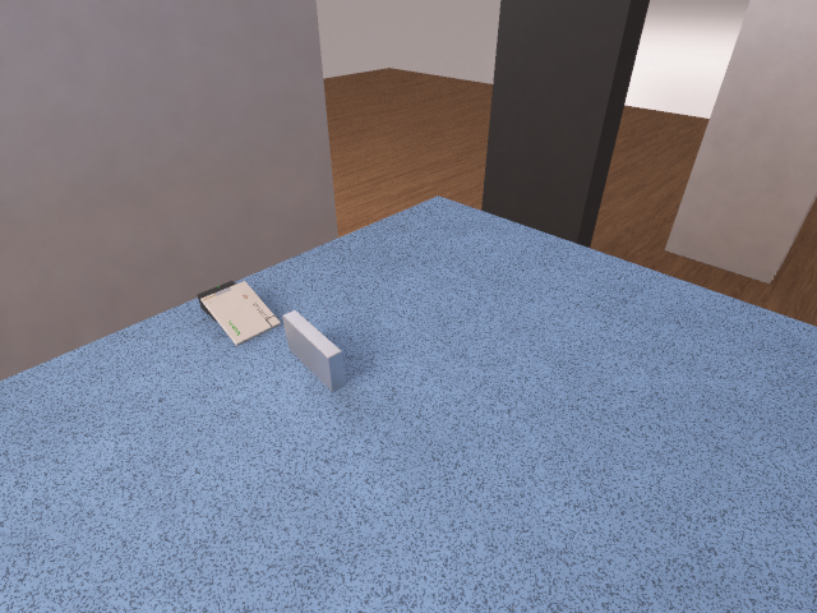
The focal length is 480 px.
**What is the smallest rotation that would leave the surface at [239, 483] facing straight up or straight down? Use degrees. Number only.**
0

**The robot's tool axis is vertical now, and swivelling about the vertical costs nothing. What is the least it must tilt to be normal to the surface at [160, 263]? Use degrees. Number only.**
90

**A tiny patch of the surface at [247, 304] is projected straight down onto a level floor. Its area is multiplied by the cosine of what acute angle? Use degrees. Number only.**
19

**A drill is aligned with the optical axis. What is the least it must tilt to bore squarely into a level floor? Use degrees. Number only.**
55

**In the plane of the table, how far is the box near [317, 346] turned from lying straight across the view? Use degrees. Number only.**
50

